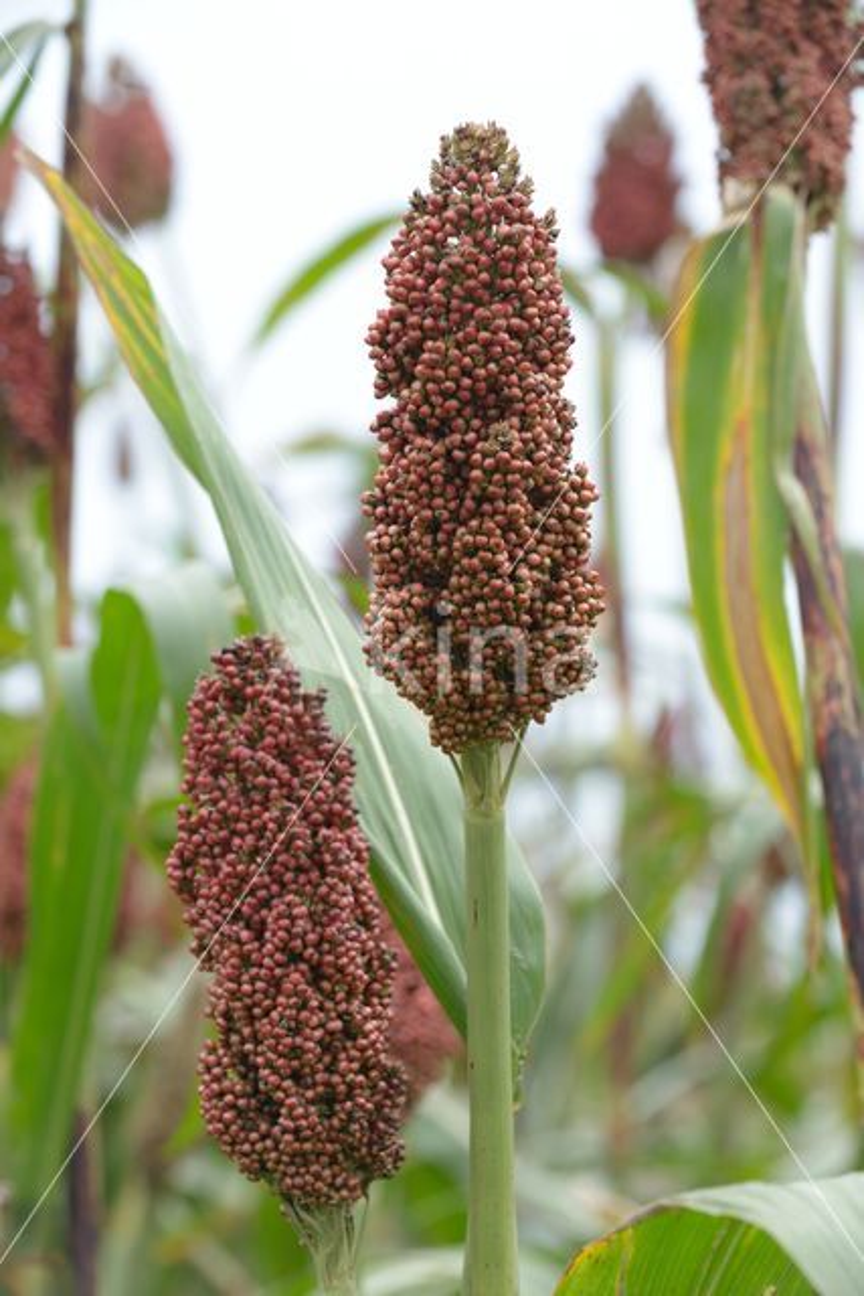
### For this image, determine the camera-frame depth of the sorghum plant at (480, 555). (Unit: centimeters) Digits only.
79.8

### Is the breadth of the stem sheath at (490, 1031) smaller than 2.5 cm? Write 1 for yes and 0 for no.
1

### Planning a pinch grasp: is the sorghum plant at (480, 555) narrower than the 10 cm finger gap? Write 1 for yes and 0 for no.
1

